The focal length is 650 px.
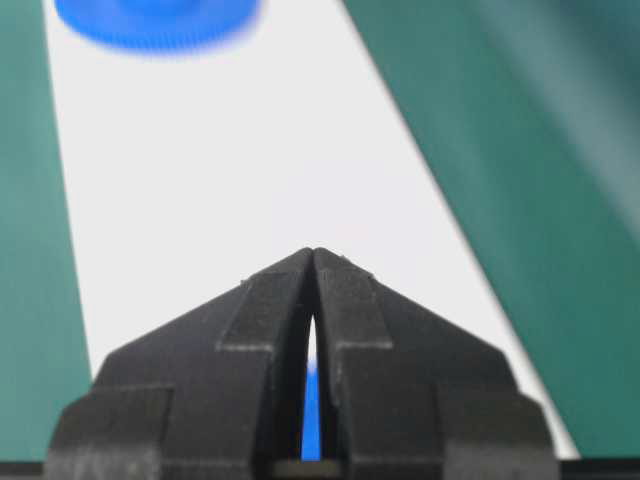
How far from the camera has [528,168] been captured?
459 mm

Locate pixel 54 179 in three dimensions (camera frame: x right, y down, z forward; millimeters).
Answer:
(-170, -46, 424)

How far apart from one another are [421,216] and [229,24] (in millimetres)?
223

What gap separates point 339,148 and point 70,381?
0.757 ft

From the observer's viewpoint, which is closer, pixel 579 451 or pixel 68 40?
pixel 579 451

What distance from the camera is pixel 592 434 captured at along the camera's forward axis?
1.189ft

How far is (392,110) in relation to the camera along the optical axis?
0.47 metres

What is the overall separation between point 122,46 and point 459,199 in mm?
271

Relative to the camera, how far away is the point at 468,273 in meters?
0.40

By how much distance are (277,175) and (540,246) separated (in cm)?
18.2

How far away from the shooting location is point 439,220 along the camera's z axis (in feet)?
1.39

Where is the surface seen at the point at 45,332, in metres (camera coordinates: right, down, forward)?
(-0.151, 0.047, 0.363)

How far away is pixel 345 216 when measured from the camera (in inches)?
16.57

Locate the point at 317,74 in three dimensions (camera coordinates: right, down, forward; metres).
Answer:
(0.001, -0.132, 0.493)

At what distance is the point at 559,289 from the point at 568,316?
2.0cm

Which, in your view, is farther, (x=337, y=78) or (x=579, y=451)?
(x=337, y=78)

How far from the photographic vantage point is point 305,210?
422 millimetres

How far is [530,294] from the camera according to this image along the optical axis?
16.20 inches

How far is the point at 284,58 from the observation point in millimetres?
500

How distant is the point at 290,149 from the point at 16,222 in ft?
0.60
